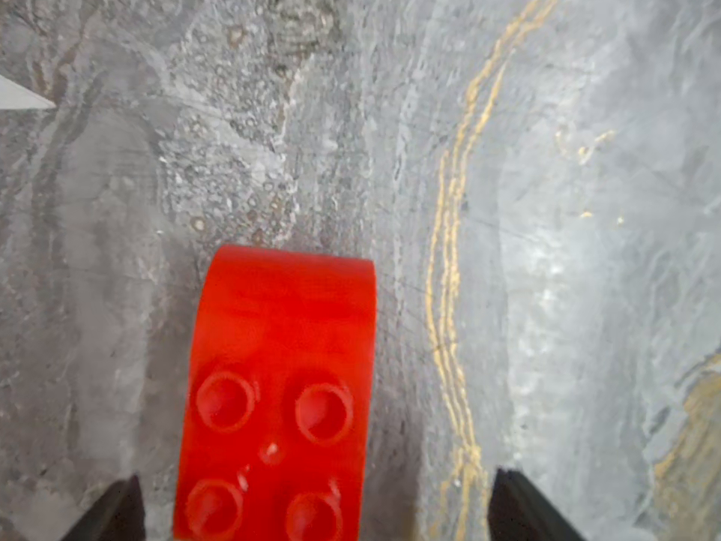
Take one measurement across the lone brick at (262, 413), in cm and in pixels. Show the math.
Actual size: about 3.1 cm
Edges: (186, 406), (368, 424)
Size in pixels = sqrt((368 - 186)^2 + (424 - 406)^2) = 183 px
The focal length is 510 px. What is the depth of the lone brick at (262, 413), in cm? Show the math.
Depth = focal length * actual size / size in pixels = 510 * 3.1 / 183 = 8.6 cm
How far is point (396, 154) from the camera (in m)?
0.125
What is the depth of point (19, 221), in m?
0.126
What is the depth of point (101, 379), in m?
0.123
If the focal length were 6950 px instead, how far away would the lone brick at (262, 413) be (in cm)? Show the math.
Depth = focal length * actual size / size in pixels = 6950 * 3.1 / 183 = 117.7 cm
